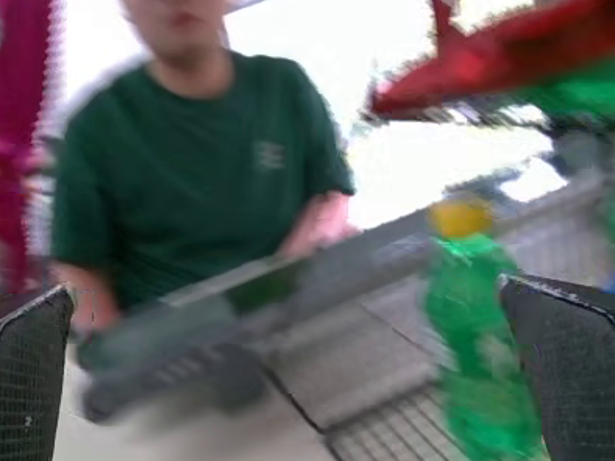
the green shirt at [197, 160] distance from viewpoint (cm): 85.7
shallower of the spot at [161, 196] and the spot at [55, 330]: spot at [55, 330]
